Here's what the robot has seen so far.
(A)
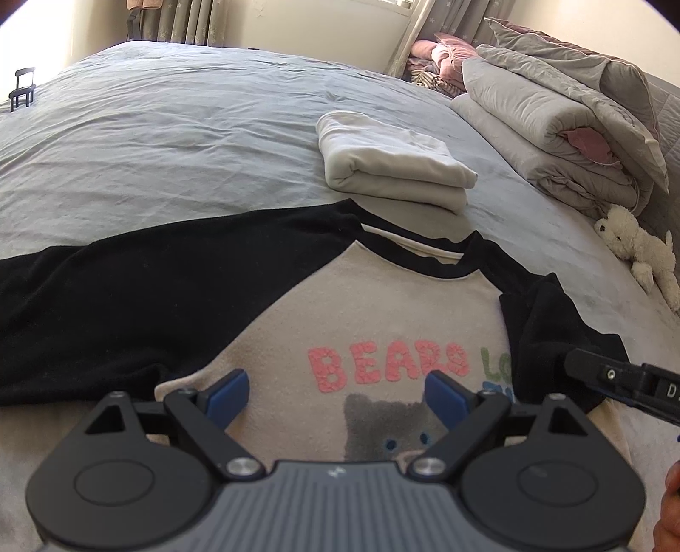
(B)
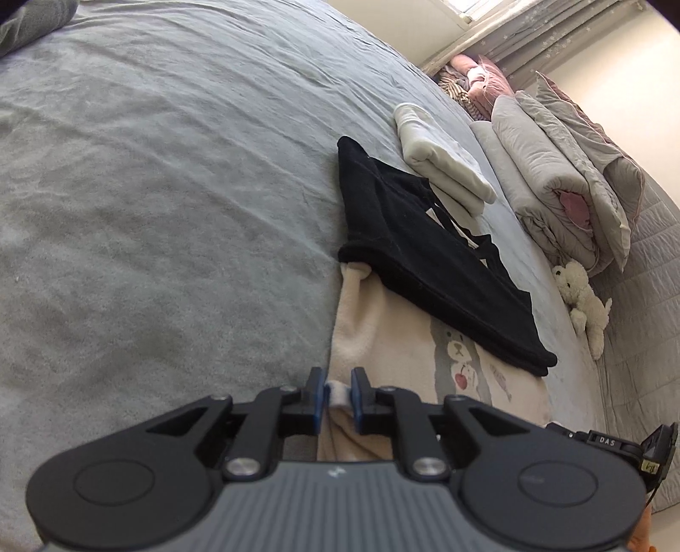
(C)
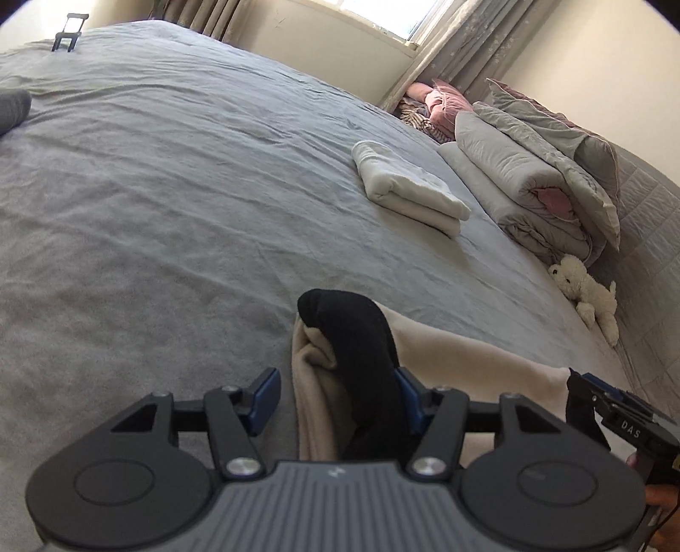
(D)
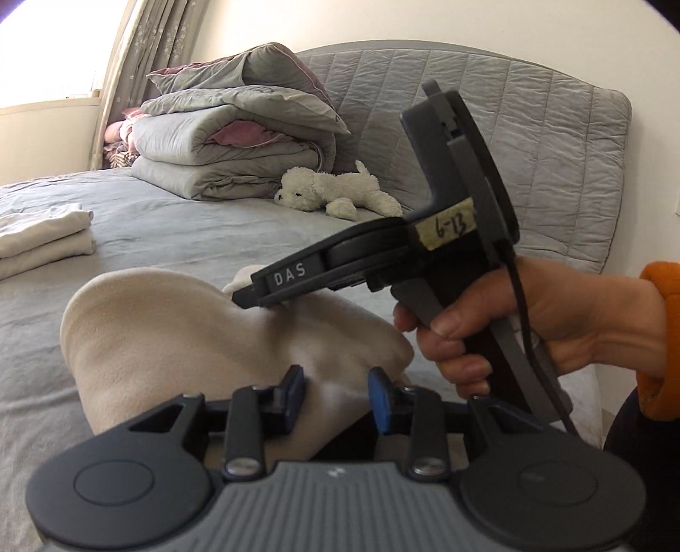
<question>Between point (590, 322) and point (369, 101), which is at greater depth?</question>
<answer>Point (369, 101).</answer>
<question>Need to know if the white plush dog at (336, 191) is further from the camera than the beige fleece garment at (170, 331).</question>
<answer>Yes.</answer>
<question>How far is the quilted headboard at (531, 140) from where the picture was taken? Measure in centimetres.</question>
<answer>67.0 cm.</answer>
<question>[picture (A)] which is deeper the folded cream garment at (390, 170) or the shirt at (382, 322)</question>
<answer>The folded cream garment.</answer>
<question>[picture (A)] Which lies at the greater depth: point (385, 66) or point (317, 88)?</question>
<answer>Point (385, 66).</answer>
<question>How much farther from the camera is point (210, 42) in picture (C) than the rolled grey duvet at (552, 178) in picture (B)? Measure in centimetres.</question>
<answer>26.6 cm.</answer>
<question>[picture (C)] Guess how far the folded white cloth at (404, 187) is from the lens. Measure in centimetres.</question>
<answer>42.6 cm.</answer>
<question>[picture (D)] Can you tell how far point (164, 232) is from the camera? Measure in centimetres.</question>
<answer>44.5 cm.</answer>
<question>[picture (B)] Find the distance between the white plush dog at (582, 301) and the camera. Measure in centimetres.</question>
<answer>70.8 cm.</answer>
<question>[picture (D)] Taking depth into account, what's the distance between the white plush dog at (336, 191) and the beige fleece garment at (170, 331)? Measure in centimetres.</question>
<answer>68.8 cm.</answer>
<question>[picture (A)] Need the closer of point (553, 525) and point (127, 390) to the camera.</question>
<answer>Point (553, 525).</answer>
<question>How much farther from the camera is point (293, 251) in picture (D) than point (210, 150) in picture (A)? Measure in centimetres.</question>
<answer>17.3 cm.</answer>
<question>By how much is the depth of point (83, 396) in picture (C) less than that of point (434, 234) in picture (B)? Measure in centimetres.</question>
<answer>20.6 cm.</answer>
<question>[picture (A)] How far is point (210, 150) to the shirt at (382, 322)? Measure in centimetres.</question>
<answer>27.7 cm.</answer>
